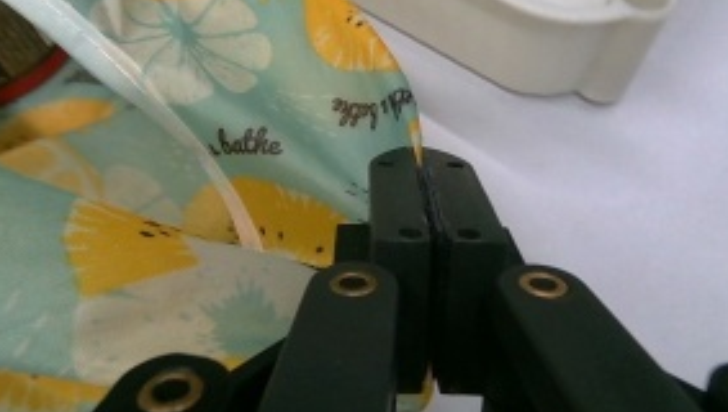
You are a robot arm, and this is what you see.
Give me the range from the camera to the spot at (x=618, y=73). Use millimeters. 155
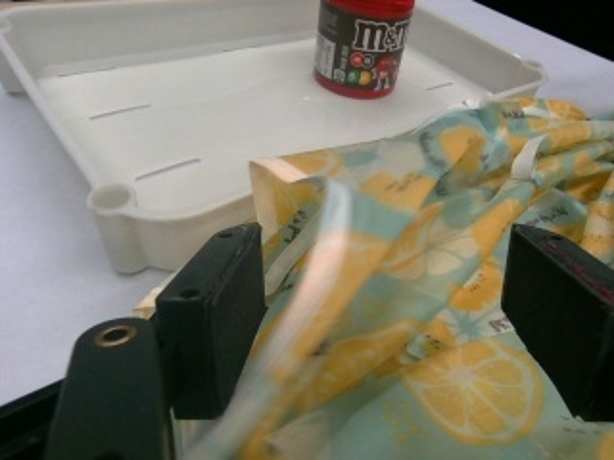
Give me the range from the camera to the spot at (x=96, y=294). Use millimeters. 173
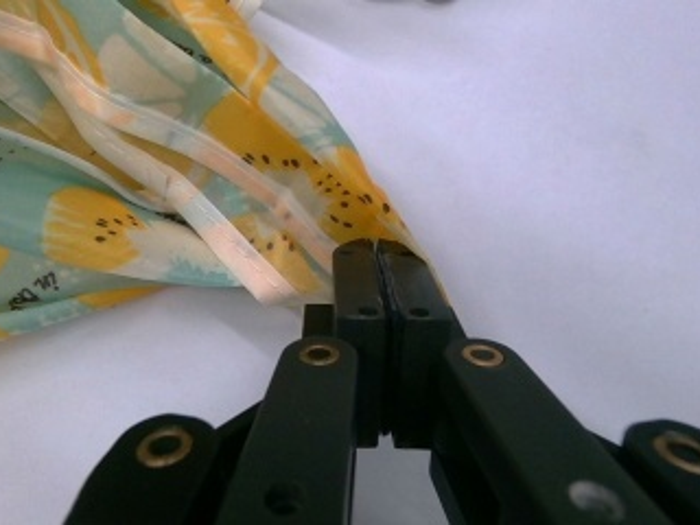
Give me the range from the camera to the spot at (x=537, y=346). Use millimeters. 116
